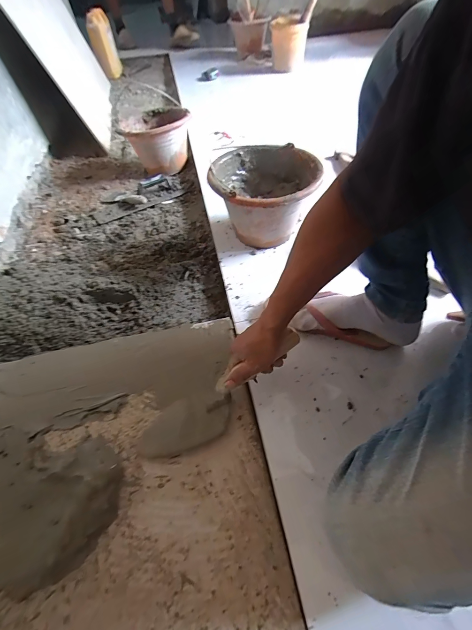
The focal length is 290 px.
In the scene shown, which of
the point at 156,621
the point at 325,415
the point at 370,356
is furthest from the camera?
the point at 370,356

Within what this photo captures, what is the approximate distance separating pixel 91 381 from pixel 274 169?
64.6cm

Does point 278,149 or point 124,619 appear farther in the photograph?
point 278,149

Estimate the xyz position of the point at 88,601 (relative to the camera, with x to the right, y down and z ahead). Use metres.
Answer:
(-0.179, 0.349, 0.348)

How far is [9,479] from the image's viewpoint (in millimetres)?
434

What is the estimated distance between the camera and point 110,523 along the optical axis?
0.394 meters

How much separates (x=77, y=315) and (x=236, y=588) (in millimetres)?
558

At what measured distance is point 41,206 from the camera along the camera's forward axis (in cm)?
102.0

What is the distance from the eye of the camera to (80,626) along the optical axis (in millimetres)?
336

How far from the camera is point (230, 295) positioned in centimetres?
63.5

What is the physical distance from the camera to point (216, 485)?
1.362 ft

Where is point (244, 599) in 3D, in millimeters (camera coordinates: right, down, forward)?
(10, 342, 343)

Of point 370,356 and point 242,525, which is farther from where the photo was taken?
point 370,356

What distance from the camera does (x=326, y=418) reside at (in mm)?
464

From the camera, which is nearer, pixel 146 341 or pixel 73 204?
pixel 146 341

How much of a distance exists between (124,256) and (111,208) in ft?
0.829

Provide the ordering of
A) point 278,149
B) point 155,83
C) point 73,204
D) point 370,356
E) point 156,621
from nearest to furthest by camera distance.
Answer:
point 156,621 < point 370,356 < point 278,149 < point 73,204 < point 155,83

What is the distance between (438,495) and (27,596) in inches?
19.42

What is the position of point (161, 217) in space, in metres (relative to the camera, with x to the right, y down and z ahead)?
(-0.243, -0.319, 0.930)

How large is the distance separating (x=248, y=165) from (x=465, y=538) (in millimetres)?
765

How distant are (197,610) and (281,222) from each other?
65.8 cm

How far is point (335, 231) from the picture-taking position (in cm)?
34.0

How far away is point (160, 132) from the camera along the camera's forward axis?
0.949m
